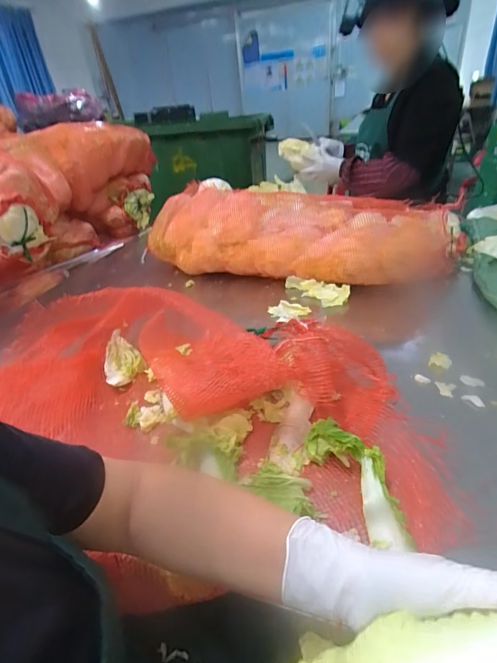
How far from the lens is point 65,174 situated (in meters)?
1.184

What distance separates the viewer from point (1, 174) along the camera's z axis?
931 millimetres

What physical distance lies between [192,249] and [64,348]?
0.463 metres

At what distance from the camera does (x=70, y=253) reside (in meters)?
1.250

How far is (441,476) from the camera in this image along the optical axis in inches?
18.56

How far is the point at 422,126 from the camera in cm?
112.5

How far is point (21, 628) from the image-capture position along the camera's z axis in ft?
0.661

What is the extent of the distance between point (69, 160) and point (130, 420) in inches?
39.38

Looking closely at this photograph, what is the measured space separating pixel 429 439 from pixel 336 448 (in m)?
0.132

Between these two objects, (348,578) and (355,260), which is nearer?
(348,578)

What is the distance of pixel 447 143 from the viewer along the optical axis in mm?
1171

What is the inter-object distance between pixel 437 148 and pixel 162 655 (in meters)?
1.394

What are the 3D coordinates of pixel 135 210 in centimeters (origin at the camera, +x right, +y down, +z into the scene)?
(-46.2, -49.4, 154.9)

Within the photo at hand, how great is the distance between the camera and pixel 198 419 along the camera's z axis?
1.840ft

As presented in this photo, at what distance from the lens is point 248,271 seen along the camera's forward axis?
102.0cm

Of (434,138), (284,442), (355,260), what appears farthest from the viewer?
(434,138)

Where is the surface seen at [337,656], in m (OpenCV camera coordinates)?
(0.058, 0.209, 0.245)

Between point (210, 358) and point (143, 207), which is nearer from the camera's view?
point (210, 358)

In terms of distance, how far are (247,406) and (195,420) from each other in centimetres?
9.3

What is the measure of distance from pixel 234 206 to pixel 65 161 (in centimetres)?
62.5

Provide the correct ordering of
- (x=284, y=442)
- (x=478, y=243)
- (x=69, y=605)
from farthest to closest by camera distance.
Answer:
(x=478, y=243)
(x=284, y=442)
(x=69, y=605)

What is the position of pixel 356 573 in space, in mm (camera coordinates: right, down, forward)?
(76, 170, 266)

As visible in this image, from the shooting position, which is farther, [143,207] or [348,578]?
[143,207]
